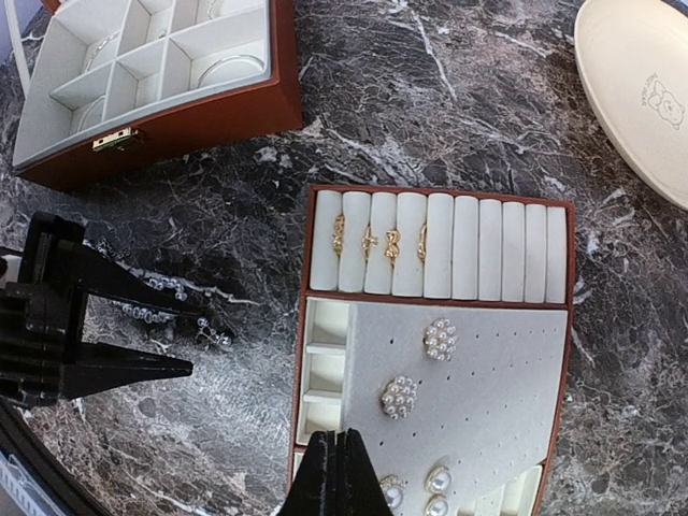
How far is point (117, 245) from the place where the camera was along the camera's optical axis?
9.82 inches

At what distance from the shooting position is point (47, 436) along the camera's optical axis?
0.804 feet

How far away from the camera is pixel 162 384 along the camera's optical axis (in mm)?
232

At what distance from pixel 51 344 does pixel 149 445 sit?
0.191 m

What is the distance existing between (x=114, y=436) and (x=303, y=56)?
0.328 metres

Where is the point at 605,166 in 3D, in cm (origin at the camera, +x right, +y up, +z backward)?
(18.8, 6.4, -20.1)

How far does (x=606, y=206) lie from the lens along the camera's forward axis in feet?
0.653

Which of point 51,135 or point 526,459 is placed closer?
point 526,459

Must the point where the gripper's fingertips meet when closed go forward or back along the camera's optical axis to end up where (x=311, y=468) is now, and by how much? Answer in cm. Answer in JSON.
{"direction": "back", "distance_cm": 2.1}

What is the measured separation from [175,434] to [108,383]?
0.094 metres

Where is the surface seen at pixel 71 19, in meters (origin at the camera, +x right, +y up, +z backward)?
(-0.253, 0.230, -0.239)

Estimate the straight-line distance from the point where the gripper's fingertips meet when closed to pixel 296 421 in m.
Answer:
0.108

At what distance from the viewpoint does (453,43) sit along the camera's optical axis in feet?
0.745

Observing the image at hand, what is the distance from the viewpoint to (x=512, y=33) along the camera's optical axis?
0.726 ft

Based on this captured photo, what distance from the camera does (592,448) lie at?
0.598 feet

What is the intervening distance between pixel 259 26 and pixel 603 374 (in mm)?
339

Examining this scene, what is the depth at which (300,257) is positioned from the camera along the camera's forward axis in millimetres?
226

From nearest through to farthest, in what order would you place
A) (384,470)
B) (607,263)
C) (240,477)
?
(384,470) < (607,263) < (240,477)

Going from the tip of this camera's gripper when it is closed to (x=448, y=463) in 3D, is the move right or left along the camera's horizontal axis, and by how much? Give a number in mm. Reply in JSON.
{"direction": "right", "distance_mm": 43}

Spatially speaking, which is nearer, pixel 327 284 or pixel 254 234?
pixel 327 284

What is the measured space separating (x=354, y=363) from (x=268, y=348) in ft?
0.435

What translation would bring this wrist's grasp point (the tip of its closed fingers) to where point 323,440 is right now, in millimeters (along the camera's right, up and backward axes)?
(-3, 6, 9)

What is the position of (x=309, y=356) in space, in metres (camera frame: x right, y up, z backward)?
(-0.014, -0.053, -0.196)

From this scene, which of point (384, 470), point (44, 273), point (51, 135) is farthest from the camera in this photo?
point (51, 135)

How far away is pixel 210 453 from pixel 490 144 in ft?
0.918

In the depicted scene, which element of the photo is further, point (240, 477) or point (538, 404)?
point (240, 477)

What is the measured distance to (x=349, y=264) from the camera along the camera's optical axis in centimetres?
19.9
